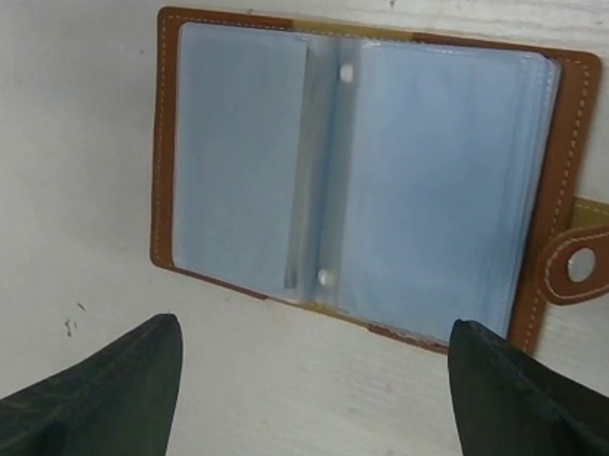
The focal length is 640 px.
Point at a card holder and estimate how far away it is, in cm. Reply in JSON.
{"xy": [367, 150], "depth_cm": 21.3}
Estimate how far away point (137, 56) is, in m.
0.257
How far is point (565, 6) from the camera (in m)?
0.186
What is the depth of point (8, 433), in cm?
7.9
